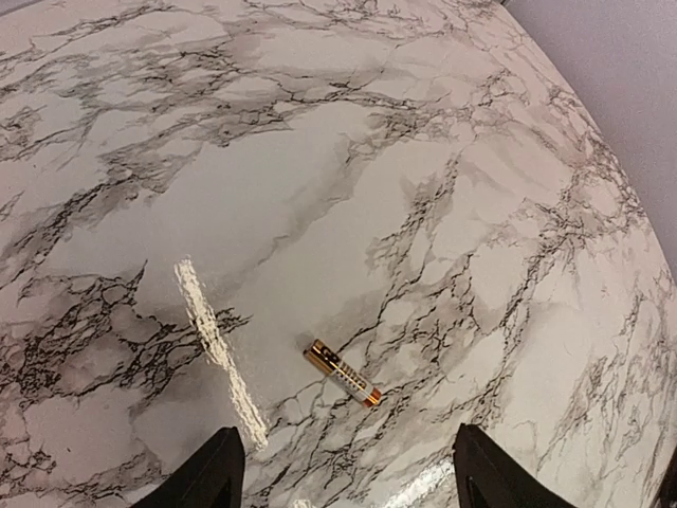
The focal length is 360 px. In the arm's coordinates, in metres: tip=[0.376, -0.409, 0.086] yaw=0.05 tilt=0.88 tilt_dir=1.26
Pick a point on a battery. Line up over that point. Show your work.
Battery: pixel (318, 354)
Going straight down, the gripper lands at: (291, 428)
Offset right in the image ≈ 0.011 m
Offset up in the image ≈ 0.037 m
Image right, in the arm's axes = (cos(yaw), sin(yaw)) = (cos(0.05), sin(0.05)) = (0.999, 0.050)
Image up, in the arm's axes = (-sin(yaw), cos(yaw)) = (-0.050, 0.999)
Move = offset right × image right + offset up × image up = 0.011 × (0.999, 0.050) + 0.037 × (-0.050, 0.999) = (0.009, 0.038) m
New position = tip + move = (0.376, -0.409) + (0.009, 0.038) = (0.385, -0.371) m
Distance to move = √(0.009² + 0.038²) = 0.039 m
Lined up to begin with (within 0.02 m)? 0.039 ≥ 0.02, so no
